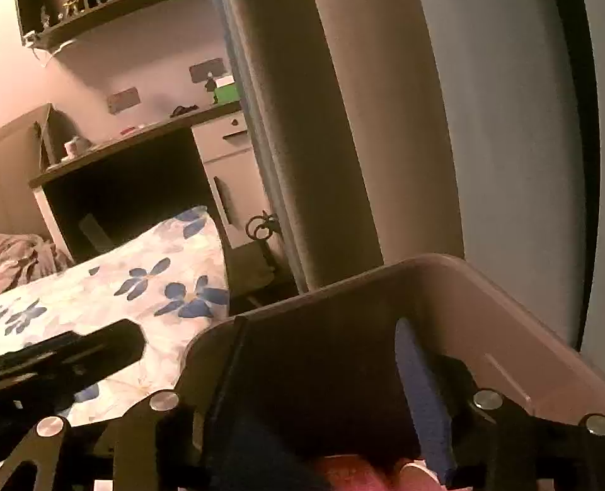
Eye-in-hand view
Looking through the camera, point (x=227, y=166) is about 141.3 cm away.
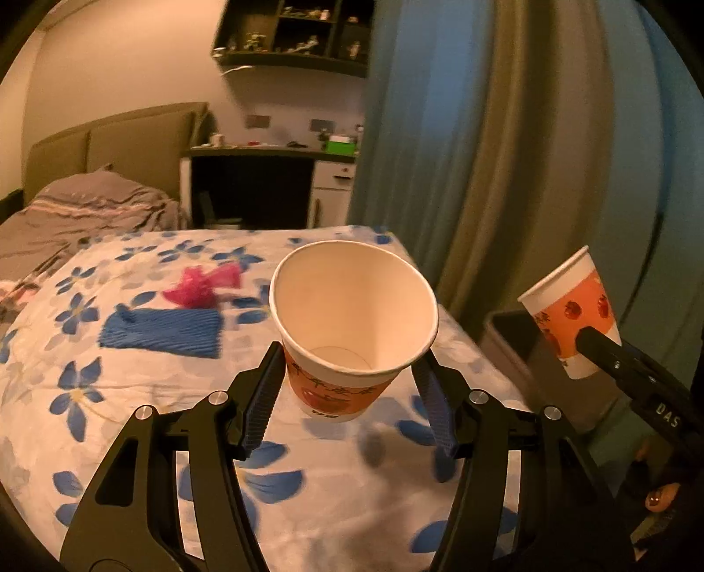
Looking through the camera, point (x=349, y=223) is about 140.3 cm away.
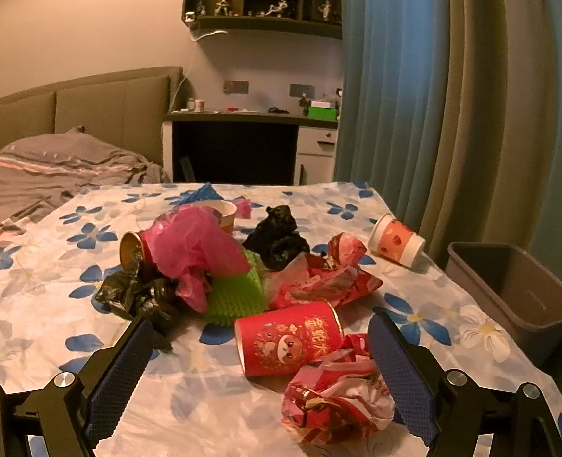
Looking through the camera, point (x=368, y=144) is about 114.1 cm away.
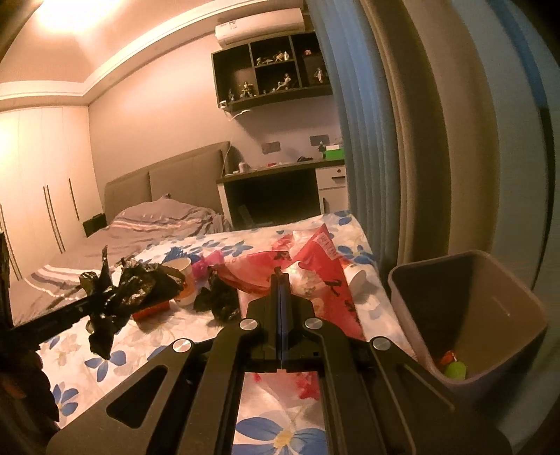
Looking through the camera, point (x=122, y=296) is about 17.2 cm away.
